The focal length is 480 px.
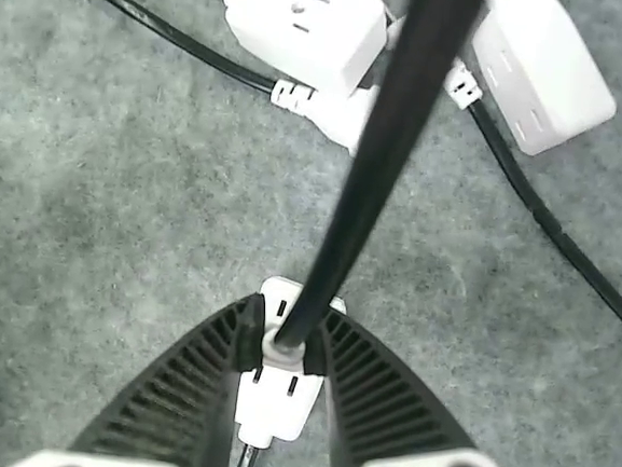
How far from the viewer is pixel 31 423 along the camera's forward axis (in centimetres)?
18.3

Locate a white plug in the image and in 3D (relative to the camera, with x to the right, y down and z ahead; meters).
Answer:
(274, 392), at (-0.012, 0.053, 0.164)

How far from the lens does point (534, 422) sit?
178 millimetres

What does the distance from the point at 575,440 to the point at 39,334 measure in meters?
0.202

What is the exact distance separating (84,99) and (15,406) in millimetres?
118

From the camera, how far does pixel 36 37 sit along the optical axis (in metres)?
0.188

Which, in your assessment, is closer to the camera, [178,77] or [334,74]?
[334,74]

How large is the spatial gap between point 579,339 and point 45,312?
198mm

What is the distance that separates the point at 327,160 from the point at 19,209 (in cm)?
11.7

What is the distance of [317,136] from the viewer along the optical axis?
0.184 metres

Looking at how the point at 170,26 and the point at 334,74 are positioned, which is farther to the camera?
the point at 170,26

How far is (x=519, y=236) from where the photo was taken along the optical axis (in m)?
0.180

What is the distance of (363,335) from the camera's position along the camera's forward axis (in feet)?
0.372

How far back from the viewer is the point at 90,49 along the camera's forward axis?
0.188 metres

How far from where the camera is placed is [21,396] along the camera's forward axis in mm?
183

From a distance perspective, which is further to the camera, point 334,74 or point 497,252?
point 497,252

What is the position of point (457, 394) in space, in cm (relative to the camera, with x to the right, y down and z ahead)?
(5.4, 5.9, 17.9)

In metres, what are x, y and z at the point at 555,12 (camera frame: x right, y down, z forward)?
(0.077, -0.070, 0.153)
